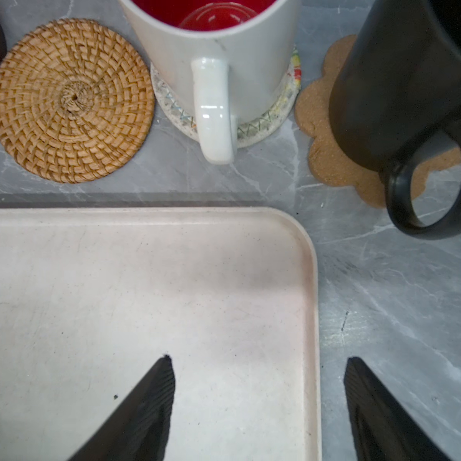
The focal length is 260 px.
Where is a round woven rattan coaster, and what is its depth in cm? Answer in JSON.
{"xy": [71, 90], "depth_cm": 17.7}
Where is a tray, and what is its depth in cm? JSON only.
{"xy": [51, 300], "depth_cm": 16.9}
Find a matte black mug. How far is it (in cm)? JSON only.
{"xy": [450, 68], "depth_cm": 8.6}
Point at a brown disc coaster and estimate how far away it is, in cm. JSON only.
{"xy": [335, 170], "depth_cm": 17.9}
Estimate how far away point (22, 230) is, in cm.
17.1
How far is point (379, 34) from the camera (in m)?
0.106
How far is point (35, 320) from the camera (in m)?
0.168
